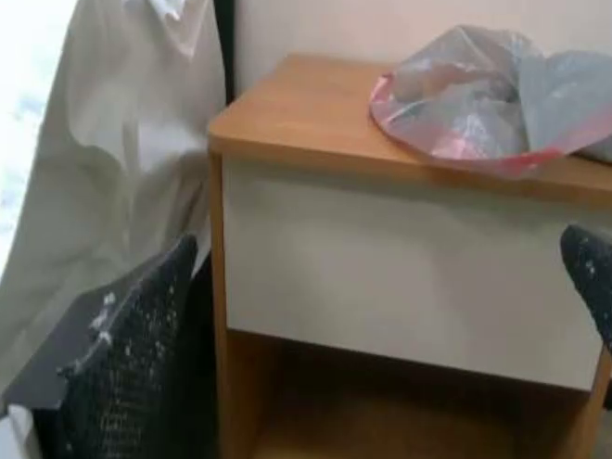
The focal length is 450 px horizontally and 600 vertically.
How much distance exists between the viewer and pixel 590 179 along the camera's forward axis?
0.358 m

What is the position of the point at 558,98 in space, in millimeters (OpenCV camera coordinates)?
(216, -83, 361)

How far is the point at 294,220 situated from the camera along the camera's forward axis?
0.431 m

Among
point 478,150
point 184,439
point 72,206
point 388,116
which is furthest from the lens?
point 184,439

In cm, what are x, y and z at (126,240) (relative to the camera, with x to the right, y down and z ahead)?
(-11.7, 0.5, 30.5)

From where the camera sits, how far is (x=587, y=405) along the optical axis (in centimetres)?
43.4

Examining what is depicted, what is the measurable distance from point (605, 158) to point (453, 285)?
0.162m

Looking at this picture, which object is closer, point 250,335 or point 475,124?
point 475,124

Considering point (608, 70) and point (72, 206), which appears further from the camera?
point (608, 70)

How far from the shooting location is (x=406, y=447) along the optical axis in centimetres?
65.0

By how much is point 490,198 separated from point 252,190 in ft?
0.714

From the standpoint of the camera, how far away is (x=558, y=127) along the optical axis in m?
0.349

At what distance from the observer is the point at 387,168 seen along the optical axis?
0.378m

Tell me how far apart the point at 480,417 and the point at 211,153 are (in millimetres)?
525

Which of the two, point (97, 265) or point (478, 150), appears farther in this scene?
point (478, 150)

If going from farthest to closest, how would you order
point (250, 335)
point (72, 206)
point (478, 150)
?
point (250, 335) > point (478, 150) > point (72, 206)

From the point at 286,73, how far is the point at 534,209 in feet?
1.142

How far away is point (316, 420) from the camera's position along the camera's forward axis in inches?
26.71

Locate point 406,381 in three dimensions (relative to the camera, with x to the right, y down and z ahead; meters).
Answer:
(0.170, 0.190, 0.741)

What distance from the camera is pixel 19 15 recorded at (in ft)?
0.408

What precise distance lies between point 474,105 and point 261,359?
384 millimetres

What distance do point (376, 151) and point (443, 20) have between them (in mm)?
346

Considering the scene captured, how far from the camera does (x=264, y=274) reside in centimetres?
45.7
